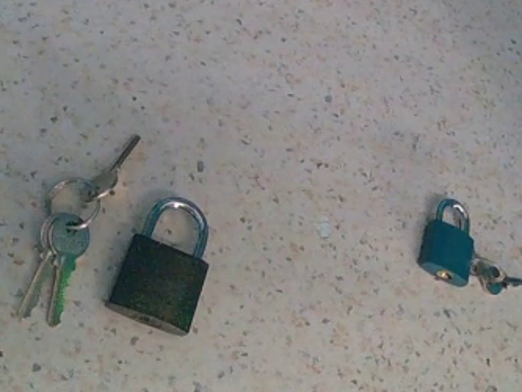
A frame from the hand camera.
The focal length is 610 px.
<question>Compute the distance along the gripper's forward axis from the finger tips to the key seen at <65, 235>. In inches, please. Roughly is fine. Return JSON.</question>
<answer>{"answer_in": 4}</answer>
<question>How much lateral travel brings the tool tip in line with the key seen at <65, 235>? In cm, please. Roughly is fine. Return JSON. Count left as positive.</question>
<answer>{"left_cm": 7}</answer>
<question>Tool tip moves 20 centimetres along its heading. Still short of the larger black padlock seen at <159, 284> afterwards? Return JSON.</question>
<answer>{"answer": false}</answer>
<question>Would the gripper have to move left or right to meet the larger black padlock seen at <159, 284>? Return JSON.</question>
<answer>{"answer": "left"}</answer>
